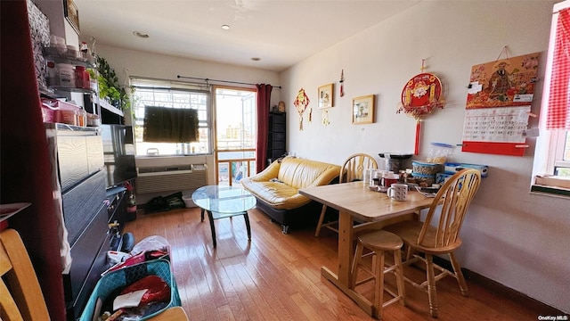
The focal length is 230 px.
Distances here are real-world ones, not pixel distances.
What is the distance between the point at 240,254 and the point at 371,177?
1.49m

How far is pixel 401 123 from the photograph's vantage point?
2.37m

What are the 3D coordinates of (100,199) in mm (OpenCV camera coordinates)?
(-1212, 254, 1496)

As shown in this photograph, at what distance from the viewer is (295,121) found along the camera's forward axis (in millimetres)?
4242

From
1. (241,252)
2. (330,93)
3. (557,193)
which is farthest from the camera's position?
(330,93)

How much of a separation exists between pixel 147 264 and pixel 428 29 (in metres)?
2.86

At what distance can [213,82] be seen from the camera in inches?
157

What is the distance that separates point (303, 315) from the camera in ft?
5.07

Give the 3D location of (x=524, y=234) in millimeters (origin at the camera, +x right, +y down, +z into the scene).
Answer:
(1687, 525, 1609)

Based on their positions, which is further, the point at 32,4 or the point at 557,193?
the point at 557,193

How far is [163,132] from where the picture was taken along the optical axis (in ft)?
12.3

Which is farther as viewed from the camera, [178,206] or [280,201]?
[178,206]

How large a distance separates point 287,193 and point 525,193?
7.45 ft

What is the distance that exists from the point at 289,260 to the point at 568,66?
8.02 feet

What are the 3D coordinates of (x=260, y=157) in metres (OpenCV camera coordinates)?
(-0.47, -0.06, 4.42)

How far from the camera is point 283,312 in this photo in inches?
61.9

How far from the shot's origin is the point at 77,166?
108 centimetres

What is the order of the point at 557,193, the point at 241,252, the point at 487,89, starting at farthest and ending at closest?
the point at 241,252 → the point at 487,89 → the point at 557,193

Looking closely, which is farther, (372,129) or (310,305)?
(372,129)

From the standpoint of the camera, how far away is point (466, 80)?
1.86m

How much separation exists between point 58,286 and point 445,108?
2671 millimetres

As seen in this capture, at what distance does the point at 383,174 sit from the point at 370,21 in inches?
68.0

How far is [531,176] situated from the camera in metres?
1.56
